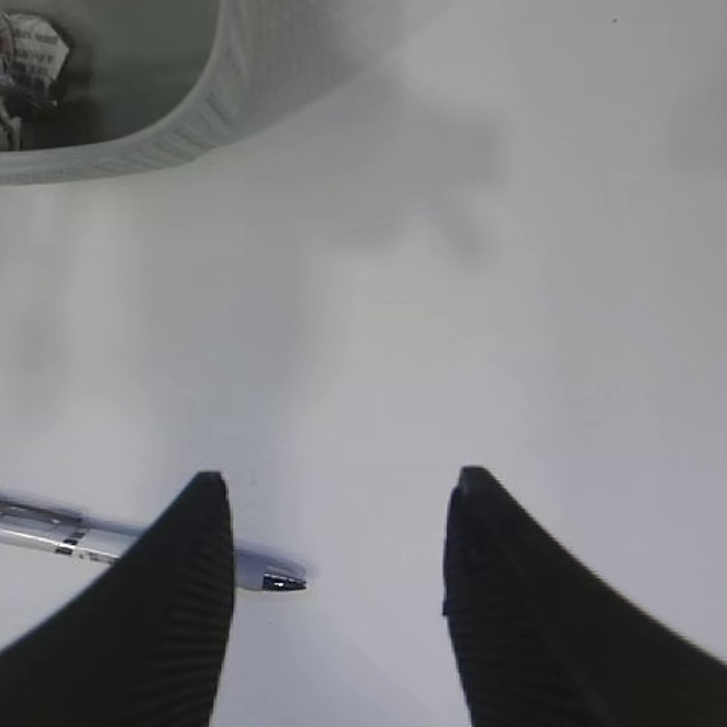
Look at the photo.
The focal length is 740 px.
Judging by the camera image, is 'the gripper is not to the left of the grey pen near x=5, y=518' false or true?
True

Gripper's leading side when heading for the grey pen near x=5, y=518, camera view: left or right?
Left

